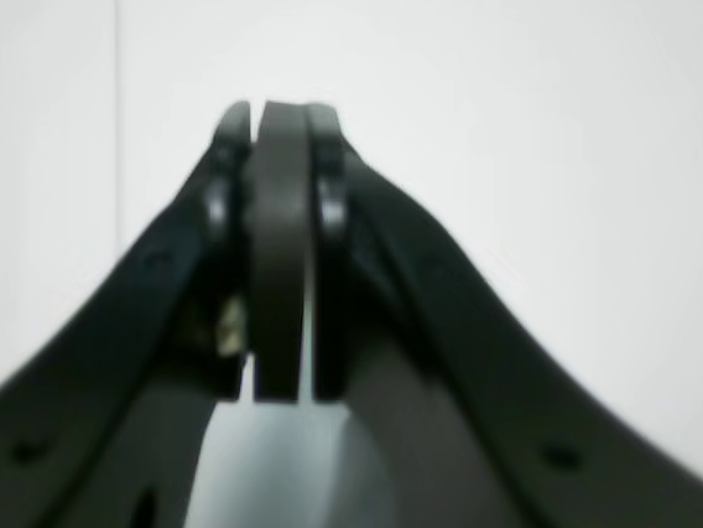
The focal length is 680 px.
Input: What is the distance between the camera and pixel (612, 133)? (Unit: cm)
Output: approximately 23.2 centimeters
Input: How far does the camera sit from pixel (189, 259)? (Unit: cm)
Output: approximately 8.0 centimeters
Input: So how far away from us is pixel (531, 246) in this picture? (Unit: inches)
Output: approximately 8.8 inches
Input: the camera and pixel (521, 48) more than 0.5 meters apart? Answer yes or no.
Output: no
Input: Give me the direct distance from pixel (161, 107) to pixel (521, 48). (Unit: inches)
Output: approximately 5.2 inches
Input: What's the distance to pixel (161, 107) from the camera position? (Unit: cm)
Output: approximately 24.3 centimeters
